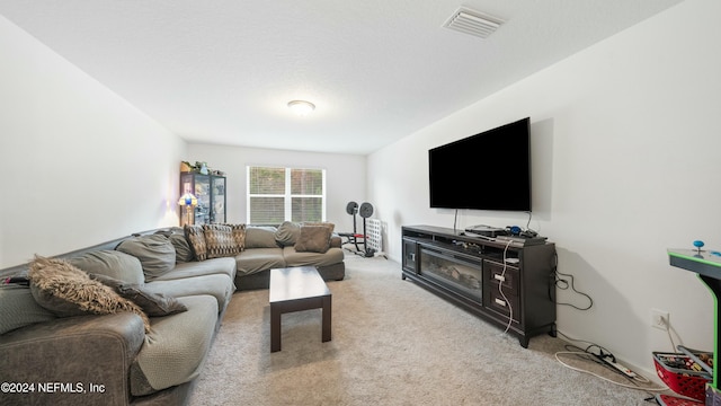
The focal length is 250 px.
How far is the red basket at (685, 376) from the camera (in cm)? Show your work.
Endpoints: (652, 359), (711, 380)
Real span ≈ 34.7 cm
Span in pixels = √((711 - 652)² + (380 - 359)²) = 63 px
Depth = focal length · real span / span in pixels = 250 · 34.7 / 63 = 137.7 cm
